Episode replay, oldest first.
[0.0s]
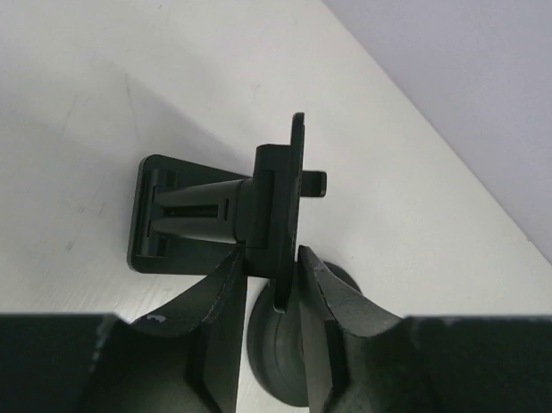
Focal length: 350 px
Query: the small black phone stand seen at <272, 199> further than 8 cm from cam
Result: Yes.
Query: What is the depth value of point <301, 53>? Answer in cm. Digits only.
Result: 29.9
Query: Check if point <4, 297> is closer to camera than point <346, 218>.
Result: Yes.
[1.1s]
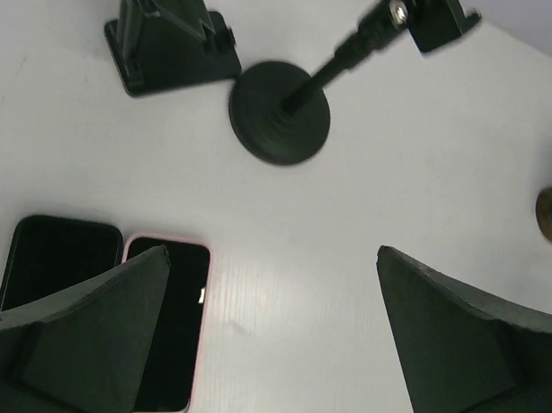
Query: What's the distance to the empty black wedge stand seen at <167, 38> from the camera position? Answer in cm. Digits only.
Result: 32.6
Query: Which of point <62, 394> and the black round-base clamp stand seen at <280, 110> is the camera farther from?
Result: black round-base clamp stand seen at <280, 110>
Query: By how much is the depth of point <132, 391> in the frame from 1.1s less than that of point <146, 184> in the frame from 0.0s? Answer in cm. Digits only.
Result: 10.1
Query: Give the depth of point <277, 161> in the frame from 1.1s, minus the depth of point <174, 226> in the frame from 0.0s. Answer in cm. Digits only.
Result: 17.7
